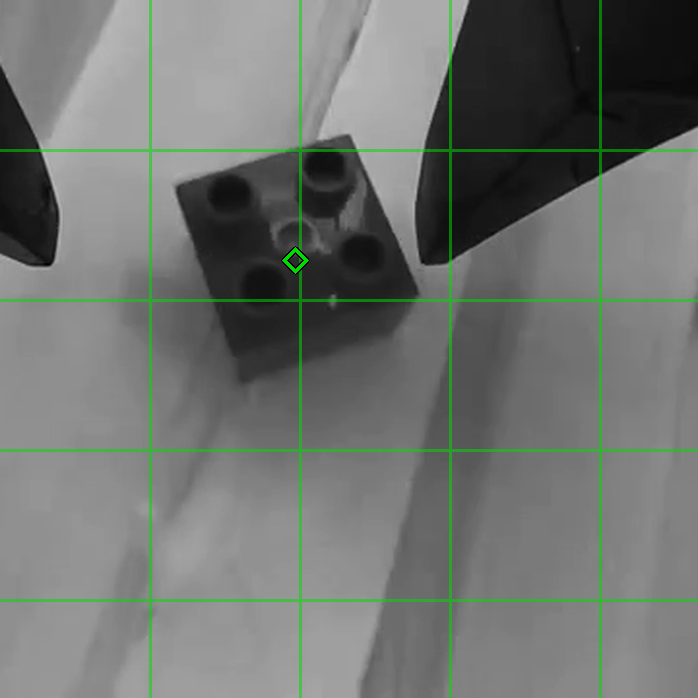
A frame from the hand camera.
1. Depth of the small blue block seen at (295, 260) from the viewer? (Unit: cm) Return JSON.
{"estimate_cm": 9.9}
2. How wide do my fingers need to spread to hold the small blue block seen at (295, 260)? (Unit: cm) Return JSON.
{"estimate_cm": 3.0}
